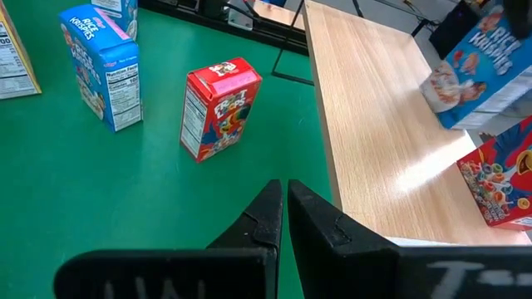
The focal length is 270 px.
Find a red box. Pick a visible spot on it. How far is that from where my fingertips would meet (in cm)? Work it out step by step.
Where the fingertips would meet: at (290, 193), depth ≈ 10.9 cm
Red box: at (222, 84), depth ≈ 27.2 cm
Ahead = object depth - fingertip depth = 27.2 - 10.9 = 16.3 cm
Right of the fingertips ≈ -5.3 cm
Down from the fingertips ≈ -8.2 cm
Distance = √(ahead² + right² + down²) = √(16.3² + (-5.3)² + (-8.2)²) = 19.0 cm
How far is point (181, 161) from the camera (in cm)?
34.7
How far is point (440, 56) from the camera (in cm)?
287.6
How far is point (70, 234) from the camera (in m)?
0.263
